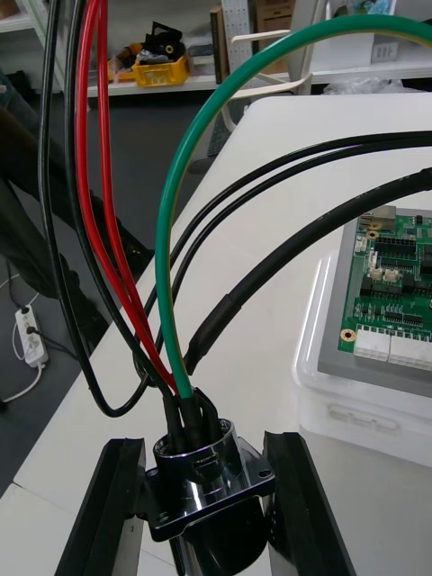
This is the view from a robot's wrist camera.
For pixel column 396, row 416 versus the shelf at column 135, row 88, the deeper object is the shelf at column 135, row 88.
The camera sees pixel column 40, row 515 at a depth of 1.1 ft.
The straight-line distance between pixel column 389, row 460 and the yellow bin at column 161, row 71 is 9.5 ft.
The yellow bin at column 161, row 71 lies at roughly 8.4 ft from the camera.
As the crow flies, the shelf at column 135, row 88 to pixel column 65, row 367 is 7.7 ft.
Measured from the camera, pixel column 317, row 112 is 2.5 ft away.
